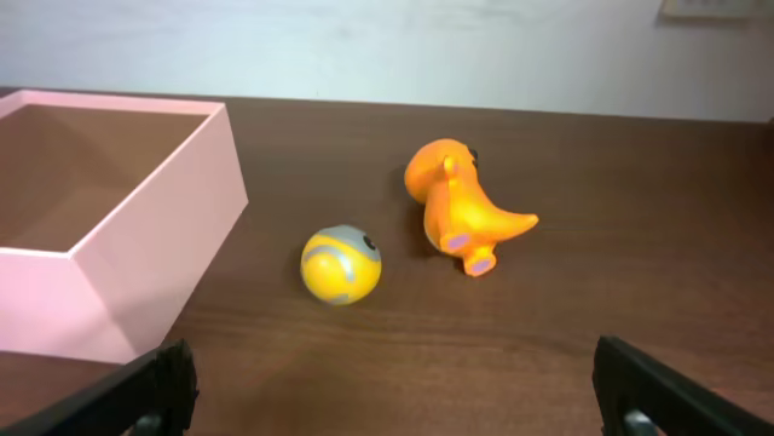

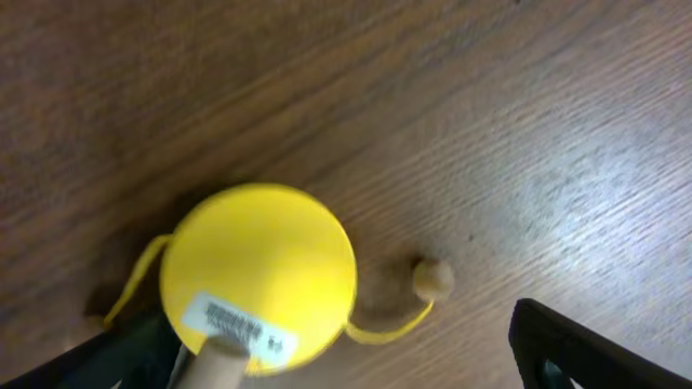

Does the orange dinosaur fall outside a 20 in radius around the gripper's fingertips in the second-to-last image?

No.

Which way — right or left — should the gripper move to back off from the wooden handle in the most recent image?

Right.

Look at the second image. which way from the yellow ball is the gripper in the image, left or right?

Right.

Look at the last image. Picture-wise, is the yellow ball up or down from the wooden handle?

Up.

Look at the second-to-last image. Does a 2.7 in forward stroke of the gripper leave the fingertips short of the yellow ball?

Yes.

